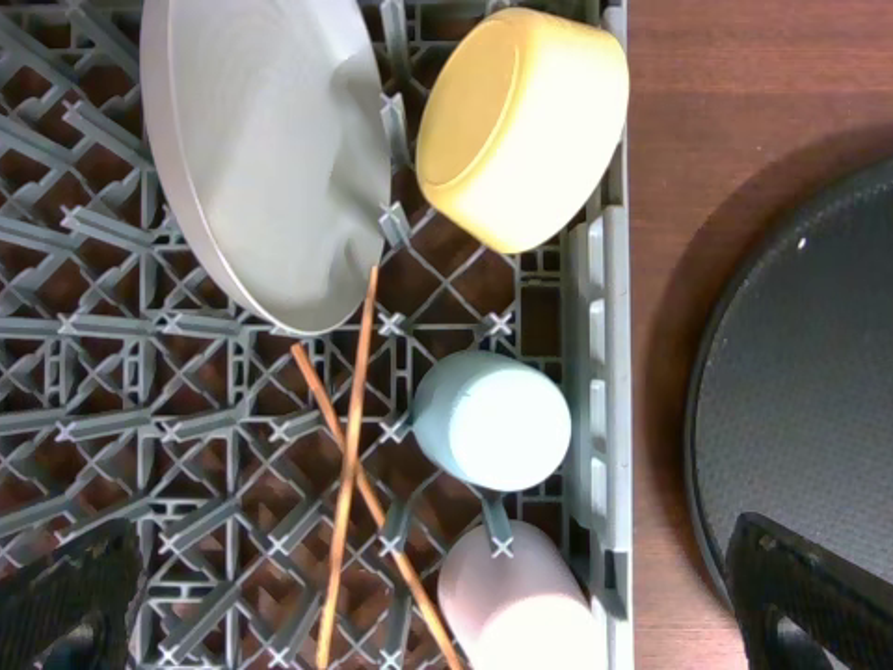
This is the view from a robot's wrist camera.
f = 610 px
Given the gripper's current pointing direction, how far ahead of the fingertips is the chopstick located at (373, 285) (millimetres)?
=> 249 millimetres
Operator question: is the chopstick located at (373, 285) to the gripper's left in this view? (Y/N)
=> Y
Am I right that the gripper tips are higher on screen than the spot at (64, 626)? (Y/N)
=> Y
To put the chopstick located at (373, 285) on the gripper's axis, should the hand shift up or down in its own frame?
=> down
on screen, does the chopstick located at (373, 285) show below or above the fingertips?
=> above
